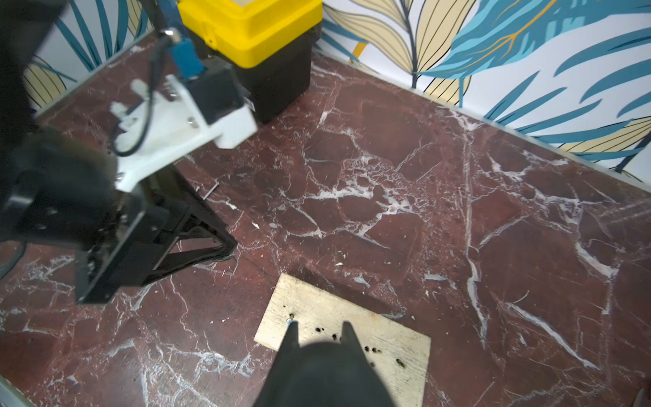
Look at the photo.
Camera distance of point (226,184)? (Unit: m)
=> 0.392 meters.
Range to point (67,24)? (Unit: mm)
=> 460 millimeters.
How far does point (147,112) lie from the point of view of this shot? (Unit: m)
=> 0.122 meters.
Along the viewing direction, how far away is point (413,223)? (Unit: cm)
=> 39.2 centimeters.
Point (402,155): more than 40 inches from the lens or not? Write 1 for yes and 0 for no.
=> 0
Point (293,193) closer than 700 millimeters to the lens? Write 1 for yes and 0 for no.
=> 1
